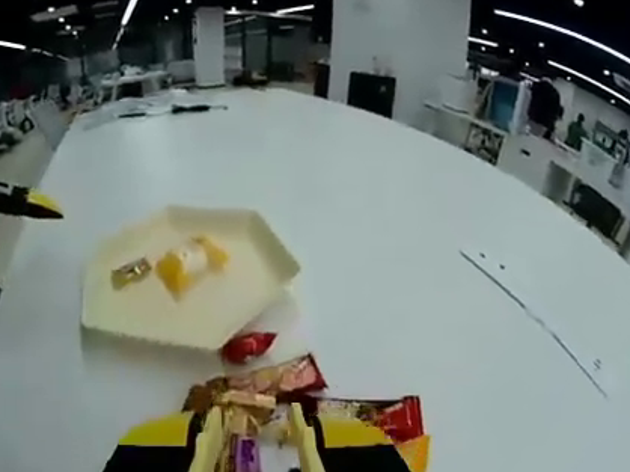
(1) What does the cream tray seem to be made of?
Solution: Probably plastic
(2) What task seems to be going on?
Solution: Sorting wrapped snacks into a tray
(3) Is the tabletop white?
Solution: Yes, the tabletop is white.
(4) depth from camera for the snack wrappers @ (303, 379)
Solution: 8.4 inches
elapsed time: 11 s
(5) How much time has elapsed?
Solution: 11 seconds
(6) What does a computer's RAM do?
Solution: Holds data temporarily while in use
(7) Checking: how far is the spot at (109, 400) from my camera right now?
Solution: 7.0 inches
(8) Say which is more distant from the camera: the spot at (516, 196) or the snack packets @ (279, 406).
Solution: The spot at (516, 196)
